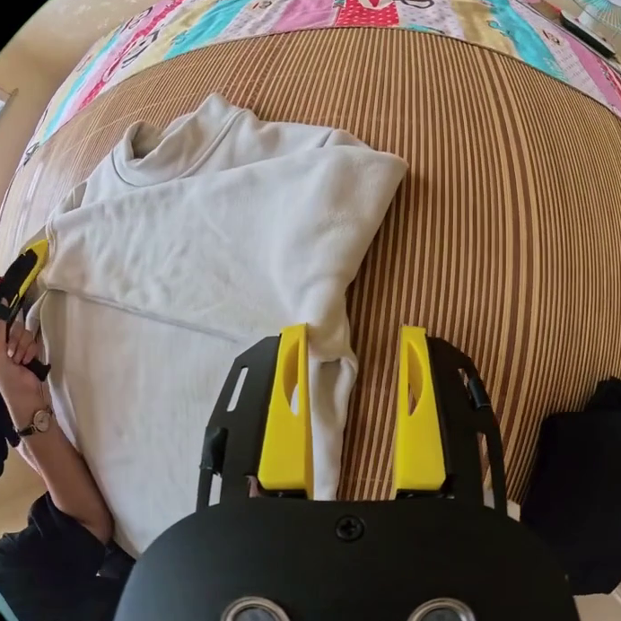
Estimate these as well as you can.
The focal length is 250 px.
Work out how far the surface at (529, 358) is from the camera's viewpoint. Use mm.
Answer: Its depth is about 226 mm.
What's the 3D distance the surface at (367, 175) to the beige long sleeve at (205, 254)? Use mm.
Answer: Looks like 212 mm.
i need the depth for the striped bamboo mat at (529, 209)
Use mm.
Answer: Close to 235 mm.
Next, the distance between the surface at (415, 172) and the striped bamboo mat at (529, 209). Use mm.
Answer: Roughly 165 mm.
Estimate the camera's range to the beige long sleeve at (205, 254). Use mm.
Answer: The camera is 306 mm from the beige long sleeve at (205, 254).
